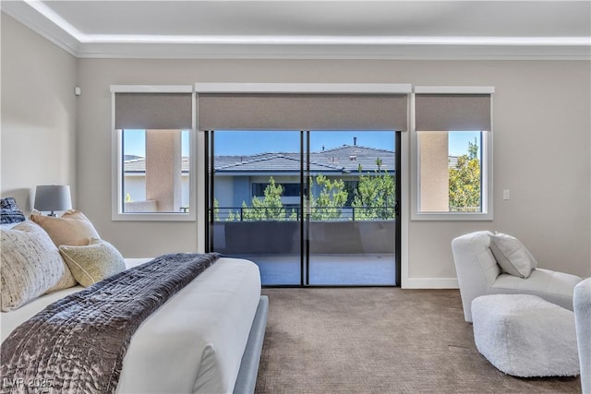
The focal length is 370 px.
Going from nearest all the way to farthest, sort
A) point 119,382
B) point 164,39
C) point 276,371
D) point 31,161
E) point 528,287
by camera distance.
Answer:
point 119,382 < point 276,371 < point 528,287 < point 31,161 < point 164,39

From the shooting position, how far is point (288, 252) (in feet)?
14.6

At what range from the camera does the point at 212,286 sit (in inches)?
79.0

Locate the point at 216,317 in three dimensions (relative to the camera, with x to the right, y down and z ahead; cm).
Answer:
(-34, 52, 158)

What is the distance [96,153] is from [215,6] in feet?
7.10

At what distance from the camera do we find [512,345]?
7.48 ft

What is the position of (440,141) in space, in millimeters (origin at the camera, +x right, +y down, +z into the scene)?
(1724, -661, 4371)

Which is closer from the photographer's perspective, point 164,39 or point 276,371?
point 276,371

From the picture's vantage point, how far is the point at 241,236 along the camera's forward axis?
14.6 ft

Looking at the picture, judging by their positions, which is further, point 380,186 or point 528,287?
point 380,186

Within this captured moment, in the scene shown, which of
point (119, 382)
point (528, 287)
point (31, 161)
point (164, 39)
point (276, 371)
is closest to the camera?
point (119, 382)

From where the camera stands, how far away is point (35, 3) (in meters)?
3.35

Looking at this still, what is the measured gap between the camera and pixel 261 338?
237 centimetres

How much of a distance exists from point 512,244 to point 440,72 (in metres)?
2.20

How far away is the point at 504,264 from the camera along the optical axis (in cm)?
308

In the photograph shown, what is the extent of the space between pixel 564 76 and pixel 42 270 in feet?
17.7

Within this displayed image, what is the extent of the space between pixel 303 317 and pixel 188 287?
160cm

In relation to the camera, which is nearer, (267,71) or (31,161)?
(31,161)

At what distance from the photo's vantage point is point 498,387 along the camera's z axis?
2186mm

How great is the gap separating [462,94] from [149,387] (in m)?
4.25

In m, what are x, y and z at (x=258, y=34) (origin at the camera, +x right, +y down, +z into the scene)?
(-0.41, -1.78, 4.02)

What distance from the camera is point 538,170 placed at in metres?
4.30

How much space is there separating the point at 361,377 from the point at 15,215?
2.55 metres
